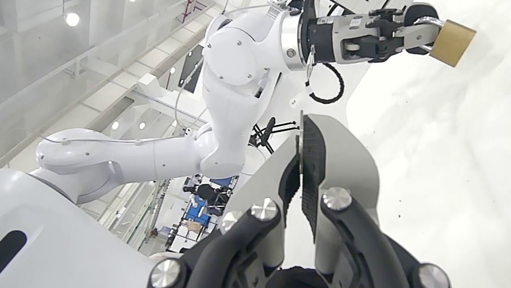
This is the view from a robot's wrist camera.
In the real world, how wide is the tan block-shaped lock?
~3.3 cm
Can you tell how far the tan block-shaped lock is from the camera?
~29.5 cm
